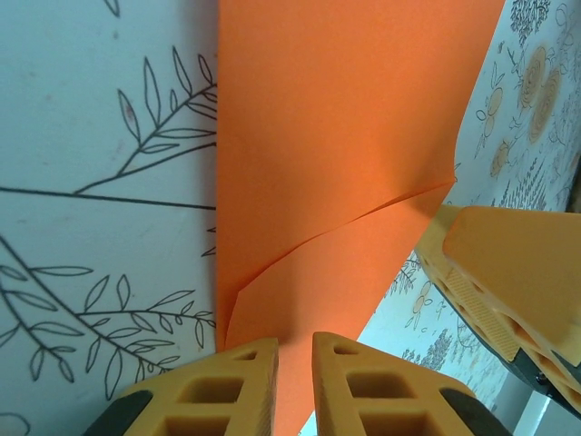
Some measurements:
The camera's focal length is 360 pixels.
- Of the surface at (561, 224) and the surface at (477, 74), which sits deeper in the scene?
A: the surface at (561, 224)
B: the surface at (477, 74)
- B
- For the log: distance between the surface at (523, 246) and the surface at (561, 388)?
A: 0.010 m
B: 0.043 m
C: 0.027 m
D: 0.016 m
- B
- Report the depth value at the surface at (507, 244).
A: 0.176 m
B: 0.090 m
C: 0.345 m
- B
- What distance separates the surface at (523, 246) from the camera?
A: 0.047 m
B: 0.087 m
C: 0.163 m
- B
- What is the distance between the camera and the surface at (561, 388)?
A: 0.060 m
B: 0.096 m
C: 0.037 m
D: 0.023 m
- B
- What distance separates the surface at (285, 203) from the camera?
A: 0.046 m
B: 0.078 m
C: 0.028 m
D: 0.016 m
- B
